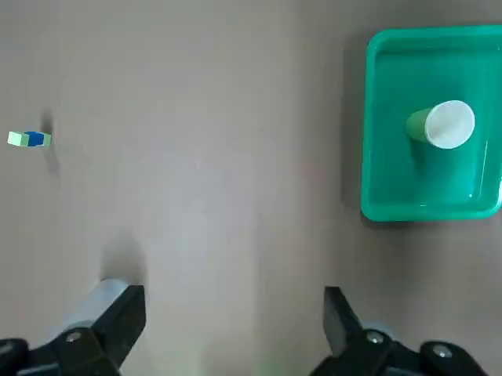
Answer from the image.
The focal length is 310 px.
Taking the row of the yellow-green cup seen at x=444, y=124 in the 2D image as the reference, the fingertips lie below it.
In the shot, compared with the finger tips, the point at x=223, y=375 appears lower.
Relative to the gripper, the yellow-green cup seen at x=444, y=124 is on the right.
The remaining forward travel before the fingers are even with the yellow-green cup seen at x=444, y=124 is 31.3cm.
